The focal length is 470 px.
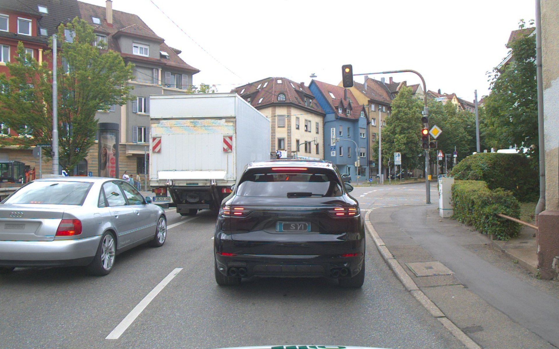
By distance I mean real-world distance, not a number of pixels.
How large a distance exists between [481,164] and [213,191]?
894cm

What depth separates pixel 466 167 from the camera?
15983mm

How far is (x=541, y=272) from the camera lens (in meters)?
6.25

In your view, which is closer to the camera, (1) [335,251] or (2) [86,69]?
(1) [335,251]

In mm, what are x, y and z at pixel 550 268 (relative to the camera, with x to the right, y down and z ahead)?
(3522, 1219, 6224)

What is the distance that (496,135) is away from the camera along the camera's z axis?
16853mm

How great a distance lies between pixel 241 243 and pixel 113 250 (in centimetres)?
242

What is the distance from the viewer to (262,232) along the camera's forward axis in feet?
18.5

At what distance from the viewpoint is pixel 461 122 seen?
6998 cm

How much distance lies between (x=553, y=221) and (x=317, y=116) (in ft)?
236

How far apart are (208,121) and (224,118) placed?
1.53 feet

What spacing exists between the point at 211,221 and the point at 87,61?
1768cm

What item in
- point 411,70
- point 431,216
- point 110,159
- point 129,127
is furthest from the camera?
point 129,127

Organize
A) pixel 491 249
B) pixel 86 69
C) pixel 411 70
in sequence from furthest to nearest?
pixel 86 69
pixel 411 70
pixel 491 249

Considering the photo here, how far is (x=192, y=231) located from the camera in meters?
11.8

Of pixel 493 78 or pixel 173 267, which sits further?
pixel 493 78

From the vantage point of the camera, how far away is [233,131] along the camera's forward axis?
1310 cm

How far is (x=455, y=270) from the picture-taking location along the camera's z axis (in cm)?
676

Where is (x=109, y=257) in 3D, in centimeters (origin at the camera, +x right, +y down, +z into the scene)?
(-254, 119, 684)

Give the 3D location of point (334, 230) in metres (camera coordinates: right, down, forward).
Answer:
(0.62, 0.68, 5.69)

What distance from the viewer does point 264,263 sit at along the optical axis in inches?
216

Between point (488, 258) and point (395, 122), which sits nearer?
point (488, 258)

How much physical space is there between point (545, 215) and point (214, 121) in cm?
900
